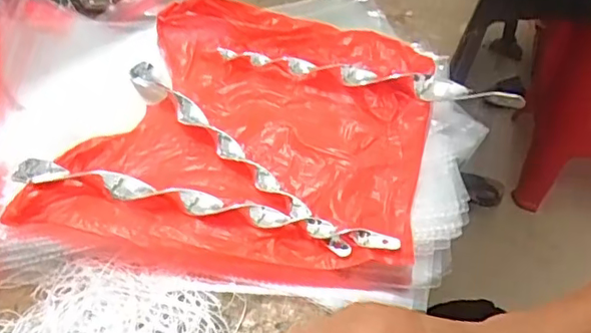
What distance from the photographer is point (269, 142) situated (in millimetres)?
452

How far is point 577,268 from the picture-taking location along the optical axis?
1239 mm

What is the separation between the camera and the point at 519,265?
1.25 m

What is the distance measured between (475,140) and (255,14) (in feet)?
0.86

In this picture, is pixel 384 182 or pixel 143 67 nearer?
pixel 384 182

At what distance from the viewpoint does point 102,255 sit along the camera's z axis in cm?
39.7

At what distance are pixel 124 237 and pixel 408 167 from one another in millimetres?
203

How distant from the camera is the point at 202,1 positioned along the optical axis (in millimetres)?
583

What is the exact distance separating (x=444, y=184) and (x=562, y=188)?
1038 mm

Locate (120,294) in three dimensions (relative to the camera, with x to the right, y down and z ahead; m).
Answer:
(-0.112, 0.082, 0.367)

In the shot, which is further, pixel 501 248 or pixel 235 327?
pixel 501 248

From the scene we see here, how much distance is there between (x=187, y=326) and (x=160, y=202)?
100 millimetres

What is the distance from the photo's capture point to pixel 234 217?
1.294 ft

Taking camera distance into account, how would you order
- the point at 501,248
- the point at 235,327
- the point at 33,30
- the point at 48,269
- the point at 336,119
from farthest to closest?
the point at 501,248 → the point at 33,30 → the point at 336,119 → the point at 48,269 → the point at 235,327

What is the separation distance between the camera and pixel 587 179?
1301mm

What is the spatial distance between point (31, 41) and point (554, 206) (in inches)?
46.49

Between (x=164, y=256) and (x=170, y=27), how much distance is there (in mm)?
268

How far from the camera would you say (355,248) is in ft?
1.21

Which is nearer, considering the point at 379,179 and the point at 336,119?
the point at 379,179

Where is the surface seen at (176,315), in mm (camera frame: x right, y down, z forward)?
(-73, 91, 353)

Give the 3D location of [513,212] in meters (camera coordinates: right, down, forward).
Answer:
(0.531, 0.111, 1.400)

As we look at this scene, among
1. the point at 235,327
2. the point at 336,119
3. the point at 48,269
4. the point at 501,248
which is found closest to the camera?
the point at 235,327

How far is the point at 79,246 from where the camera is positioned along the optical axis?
1.296 ft
